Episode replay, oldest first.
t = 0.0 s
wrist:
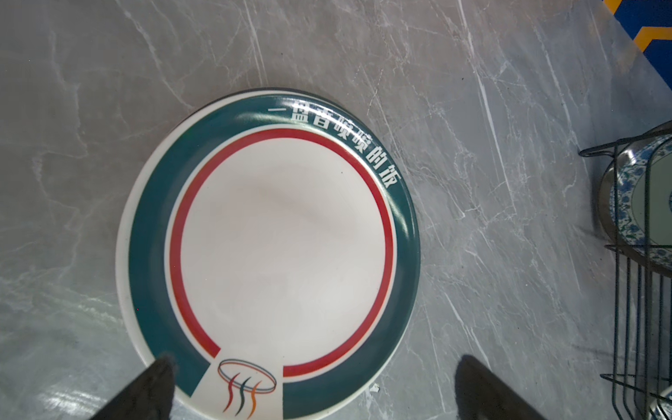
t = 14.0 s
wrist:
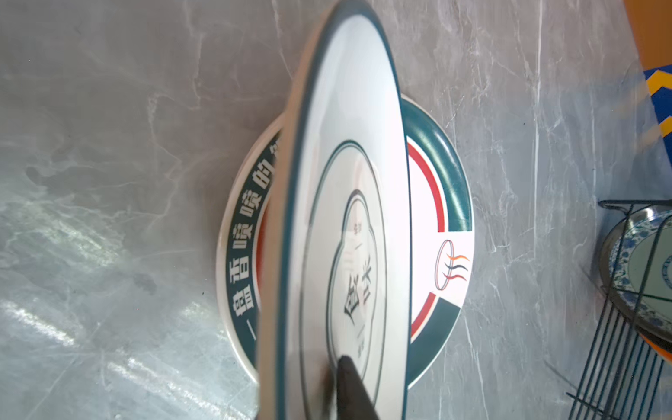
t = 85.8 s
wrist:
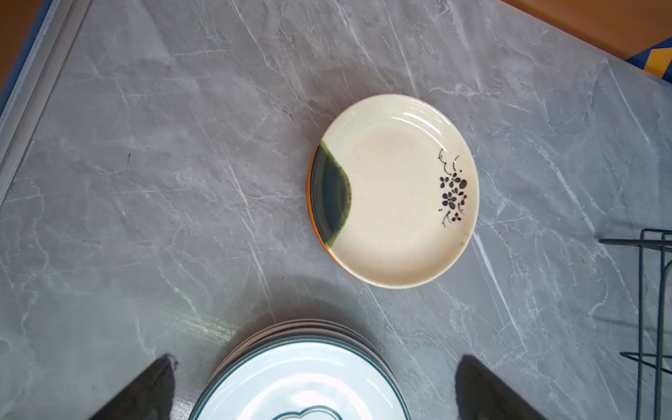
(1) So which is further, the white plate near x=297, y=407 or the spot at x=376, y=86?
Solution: The spot at x=376, y=86 is more distant.
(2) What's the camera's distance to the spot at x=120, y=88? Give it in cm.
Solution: That's 24.7 cm.
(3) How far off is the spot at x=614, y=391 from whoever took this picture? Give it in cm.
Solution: The camera is 32.7 cm from the spot at x=614, y=391.
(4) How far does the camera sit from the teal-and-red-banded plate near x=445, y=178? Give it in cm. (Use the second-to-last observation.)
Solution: The camera is 21.0 cm from the teal-and-red-banded plate near x=445, y=178.
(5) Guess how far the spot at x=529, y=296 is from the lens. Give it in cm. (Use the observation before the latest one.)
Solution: I'd say 32.4 cm.
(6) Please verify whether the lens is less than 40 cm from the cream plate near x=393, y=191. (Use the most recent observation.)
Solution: Yes.
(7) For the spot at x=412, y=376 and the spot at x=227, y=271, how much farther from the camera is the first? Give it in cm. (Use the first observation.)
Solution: My estimate is 7.2 cm.
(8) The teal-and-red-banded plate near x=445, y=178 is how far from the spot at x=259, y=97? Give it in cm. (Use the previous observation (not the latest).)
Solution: Roughly 13.6 cm in a straight line.
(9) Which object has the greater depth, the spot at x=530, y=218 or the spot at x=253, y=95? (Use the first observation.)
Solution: I think the spot at x=530, y=218.
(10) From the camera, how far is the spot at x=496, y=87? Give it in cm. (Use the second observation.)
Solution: Roughly 27.2 cm from the viewpoint.
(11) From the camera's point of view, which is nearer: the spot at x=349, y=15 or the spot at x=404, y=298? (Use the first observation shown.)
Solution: The spot at x=404, y=298 is the nearer one.
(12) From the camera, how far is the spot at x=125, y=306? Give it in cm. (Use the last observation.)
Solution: Around 23.7 cm.
